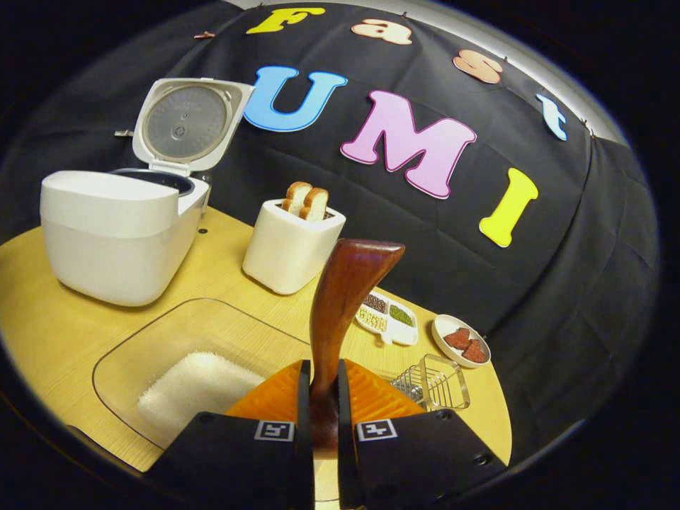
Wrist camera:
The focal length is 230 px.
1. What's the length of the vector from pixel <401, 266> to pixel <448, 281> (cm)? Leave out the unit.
17.9
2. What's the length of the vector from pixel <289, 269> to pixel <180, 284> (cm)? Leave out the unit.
19.4
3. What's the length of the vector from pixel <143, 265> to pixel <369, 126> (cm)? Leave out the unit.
67.6
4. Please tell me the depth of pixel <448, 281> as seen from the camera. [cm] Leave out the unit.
70.0
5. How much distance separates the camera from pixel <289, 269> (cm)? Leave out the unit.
37.9
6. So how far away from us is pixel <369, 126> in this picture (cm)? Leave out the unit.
57.2
